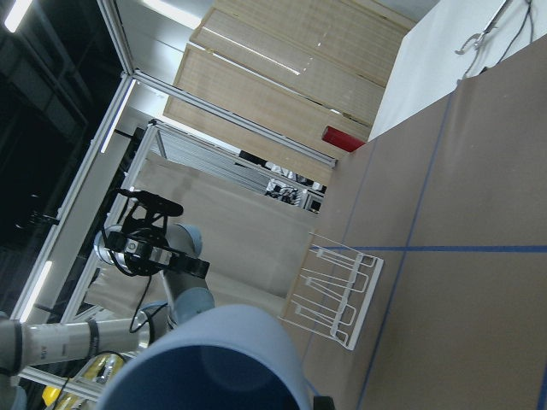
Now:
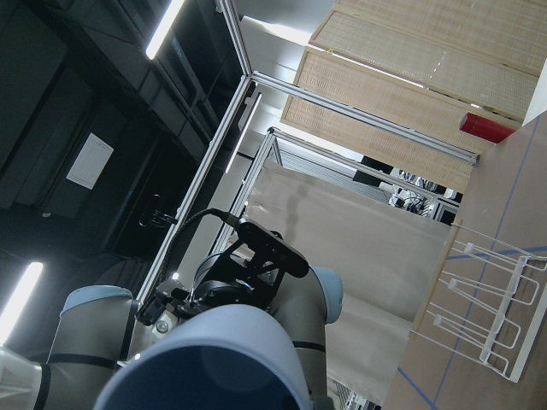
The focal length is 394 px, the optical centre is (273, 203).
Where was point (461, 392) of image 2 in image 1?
[317, 359]
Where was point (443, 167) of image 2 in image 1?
[311, 164]
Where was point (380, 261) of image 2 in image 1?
[259, 247]
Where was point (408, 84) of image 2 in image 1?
[282, 89]
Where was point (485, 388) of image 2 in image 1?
[333, 355]
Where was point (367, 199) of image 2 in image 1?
[248, 191]
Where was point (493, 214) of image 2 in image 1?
[344, 215]
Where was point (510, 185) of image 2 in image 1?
[356, 193]
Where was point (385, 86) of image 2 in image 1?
[262, 89]
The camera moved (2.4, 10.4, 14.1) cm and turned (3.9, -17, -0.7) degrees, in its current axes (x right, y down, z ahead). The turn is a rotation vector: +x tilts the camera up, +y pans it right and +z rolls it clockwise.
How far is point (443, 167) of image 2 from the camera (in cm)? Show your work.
Same point in image 1: (311, 164)
Lens distortion: small
Corrected for the turn = (311, 164) rotated by (-3.9, 17, 0.7) degrees = (436, 190)
Shift in y = 190 - 167 = 23 px
Pixels from centre = 190 - 203 = -13 px
Depth = (focal length * move down - pixels from centre * move ahead) / shift = (394 * 10.4 - (-13) * 14.1) / 23 = (4097.6 - (-183.3)) / 23 = 4280.9 / 23 = 186.1 cm
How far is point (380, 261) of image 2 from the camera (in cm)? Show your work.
Same point in image 1: (259, 247)
Lens distortion: small
Corrected for the turn = (259, 247) rotated by (-3.9, 17, 0.7) degrees = (378, 277)
Shift in y = 277 - 261 = 16 px
Pixels from centre = 277 - 203 = 74 px
Depth = (focal length * move down - pixels from centre * move ahead) / shift = (394 * 10.4 - 74 * 14.1) / 16 = (4097.6 - 1043.4) / 16 = 3054.2 / 16 = 190.9 cm
